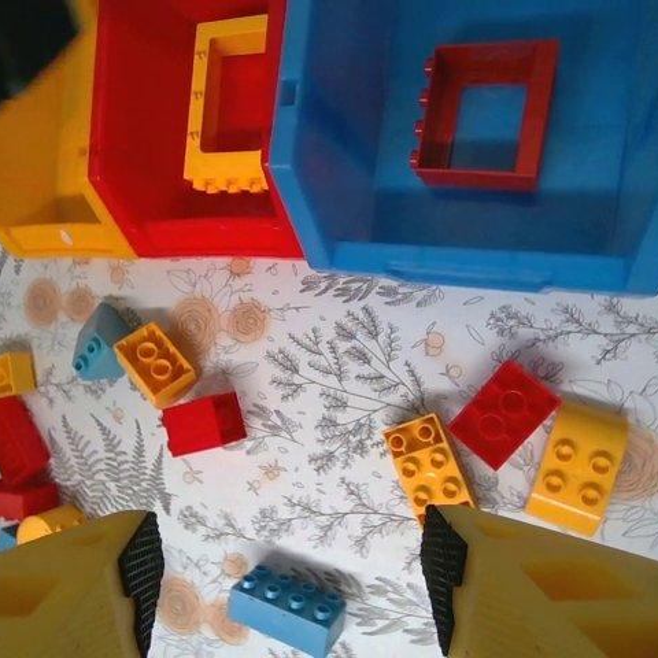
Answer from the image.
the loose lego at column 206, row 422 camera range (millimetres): 326
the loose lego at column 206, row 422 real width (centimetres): 3
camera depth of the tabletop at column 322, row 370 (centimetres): 33
